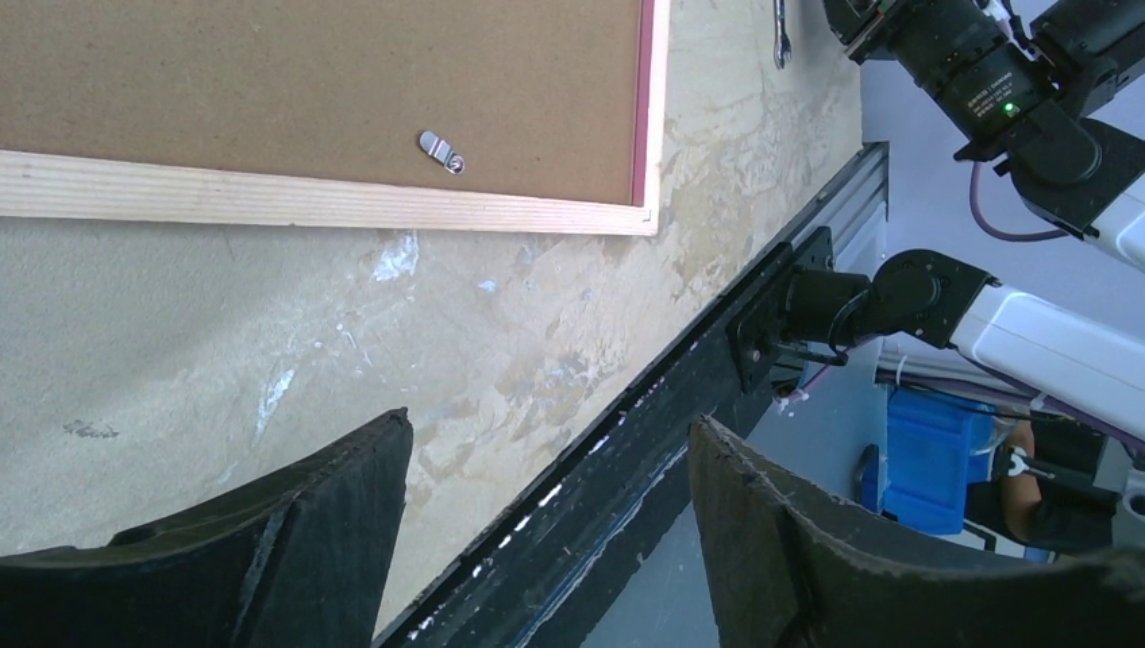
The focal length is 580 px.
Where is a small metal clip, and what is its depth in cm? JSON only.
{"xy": [435, 147], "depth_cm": 22.3}
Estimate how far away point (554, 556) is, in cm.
33.5
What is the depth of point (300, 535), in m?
0.09
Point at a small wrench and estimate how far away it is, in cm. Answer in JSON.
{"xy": [781, 54], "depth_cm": 44.8}
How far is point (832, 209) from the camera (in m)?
0.58
